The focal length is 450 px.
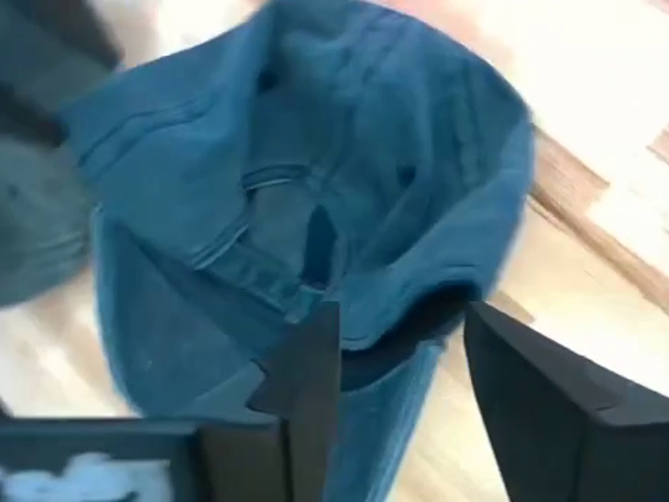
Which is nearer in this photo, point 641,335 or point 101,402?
point 641,335

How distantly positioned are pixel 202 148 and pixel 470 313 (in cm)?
12.5

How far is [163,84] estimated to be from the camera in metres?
0.17

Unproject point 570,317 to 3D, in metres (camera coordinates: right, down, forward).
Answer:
(0.095, 0.027, 0.175)

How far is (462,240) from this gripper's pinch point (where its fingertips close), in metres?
0.04

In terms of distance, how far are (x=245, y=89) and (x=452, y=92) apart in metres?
0.08

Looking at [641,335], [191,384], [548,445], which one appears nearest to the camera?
[548,445]

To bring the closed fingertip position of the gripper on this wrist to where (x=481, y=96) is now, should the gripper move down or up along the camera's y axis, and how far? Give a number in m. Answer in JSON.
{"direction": "up", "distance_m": 0.074}

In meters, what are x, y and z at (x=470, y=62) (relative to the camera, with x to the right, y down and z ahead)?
(0.049, -0.068, 0.160)

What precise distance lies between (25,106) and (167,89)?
0.176 feet

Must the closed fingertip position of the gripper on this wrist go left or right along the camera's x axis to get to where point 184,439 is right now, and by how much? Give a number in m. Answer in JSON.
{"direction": "left", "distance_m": 0.030}

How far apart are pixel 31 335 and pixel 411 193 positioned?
0.27m

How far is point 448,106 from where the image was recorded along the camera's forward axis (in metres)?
0.16

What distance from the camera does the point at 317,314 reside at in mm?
97

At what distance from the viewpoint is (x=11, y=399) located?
0.32 metres

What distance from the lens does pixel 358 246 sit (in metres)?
0.19

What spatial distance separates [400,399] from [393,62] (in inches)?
4.95

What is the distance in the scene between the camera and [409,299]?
0.455 feet

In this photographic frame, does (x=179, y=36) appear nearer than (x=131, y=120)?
No

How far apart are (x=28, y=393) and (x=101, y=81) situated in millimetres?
207

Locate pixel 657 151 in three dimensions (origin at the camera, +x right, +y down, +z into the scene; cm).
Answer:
(11.9, -3.7, 15.7)

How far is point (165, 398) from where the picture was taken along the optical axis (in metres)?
0.21

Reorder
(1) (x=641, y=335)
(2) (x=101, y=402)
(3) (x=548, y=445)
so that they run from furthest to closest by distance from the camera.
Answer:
(2) (x=101, y=402) > (1) (x=641, y=335) > (3) (x=548, y=445)

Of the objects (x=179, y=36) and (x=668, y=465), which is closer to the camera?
(x=668, y=465)

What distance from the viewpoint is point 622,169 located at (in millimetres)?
162

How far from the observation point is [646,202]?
160 mm

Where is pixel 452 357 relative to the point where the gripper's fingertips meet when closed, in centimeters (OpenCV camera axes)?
(3.3, 2.9, 8.8)
